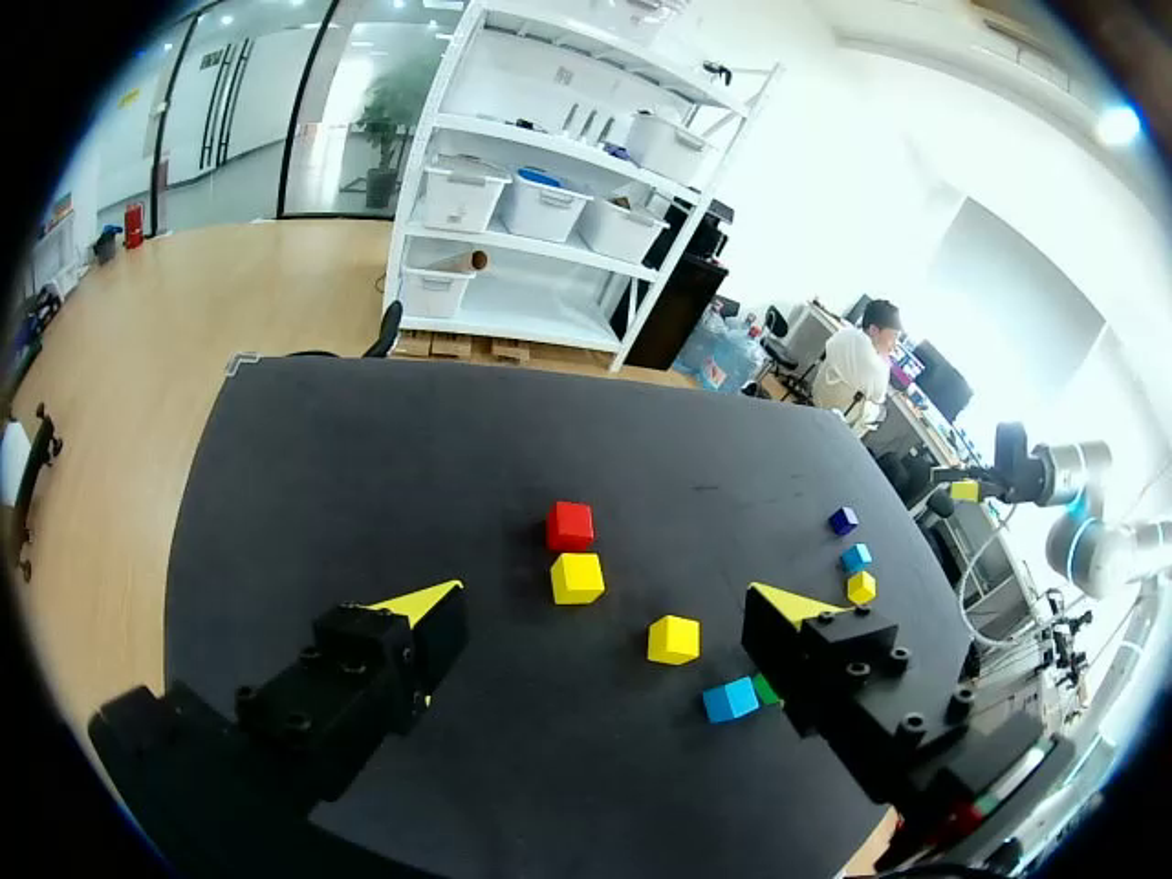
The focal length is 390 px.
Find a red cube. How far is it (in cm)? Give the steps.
Pixel: (570, 524)
Endpoints: (546, 527), (594, 527)
Size in pixels = 594 - 546 = 48 px
True size ~ 3.8 cm
Depth = focal length * true size / size in pixels = 390 * 3.8 / 48 = 30.9 cm
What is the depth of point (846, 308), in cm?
281.2
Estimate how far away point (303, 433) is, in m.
0.27
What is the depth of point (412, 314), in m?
1.35
